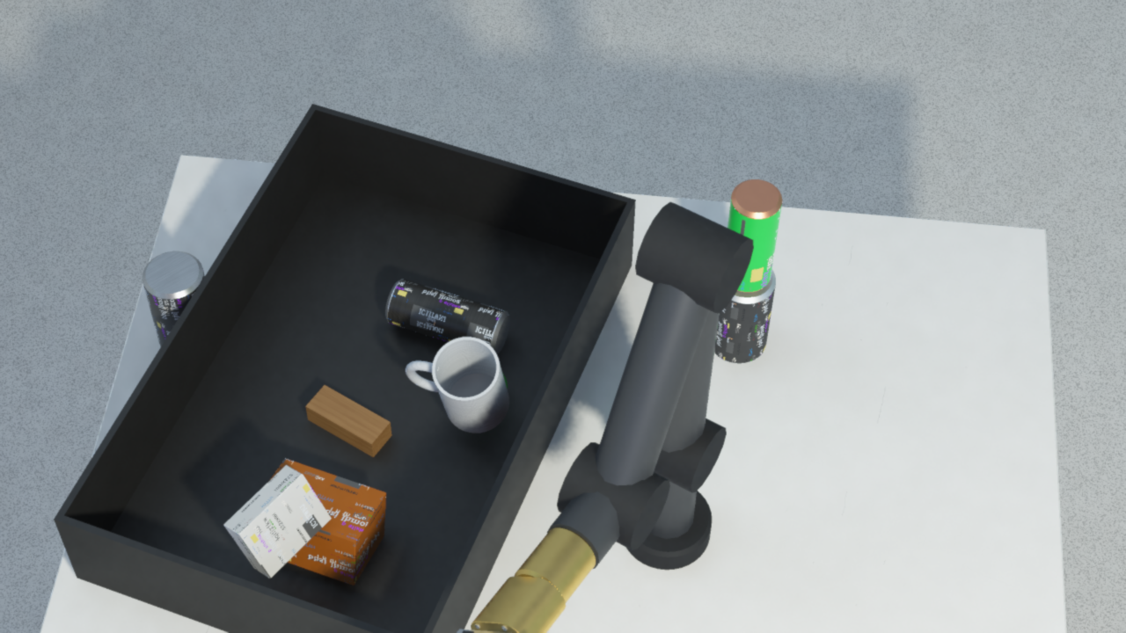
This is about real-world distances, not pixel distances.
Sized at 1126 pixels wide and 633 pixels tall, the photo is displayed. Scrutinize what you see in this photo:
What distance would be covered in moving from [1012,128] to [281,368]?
1.713m

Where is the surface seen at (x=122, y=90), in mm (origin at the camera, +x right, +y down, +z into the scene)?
(-783, -401, 3490)

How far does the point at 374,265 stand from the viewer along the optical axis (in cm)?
229.3

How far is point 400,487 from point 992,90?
178.3 centimetres

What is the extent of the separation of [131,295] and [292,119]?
17.90 inches

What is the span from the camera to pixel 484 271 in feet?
7.508

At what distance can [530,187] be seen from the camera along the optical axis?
224.4 centimetres

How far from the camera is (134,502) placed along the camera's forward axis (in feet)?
6.886

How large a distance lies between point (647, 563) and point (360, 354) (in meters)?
0.416

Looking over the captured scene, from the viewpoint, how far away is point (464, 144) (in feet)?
11.224

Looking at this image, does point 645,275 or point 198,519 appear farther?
point 198,519

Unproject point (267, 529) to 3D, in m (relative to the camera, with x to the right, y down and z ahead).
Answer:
(-0.291, 0.210, 1.935)

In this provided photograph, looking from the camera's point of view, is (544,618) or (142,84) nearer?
(544,618)

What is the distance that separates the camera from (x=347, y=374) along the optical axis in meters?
2.200

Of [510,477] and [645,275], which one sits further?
[510,477]

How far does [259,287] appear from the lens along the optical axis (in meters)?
2.271

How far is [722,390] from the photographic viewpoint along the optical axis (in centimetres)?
219.4
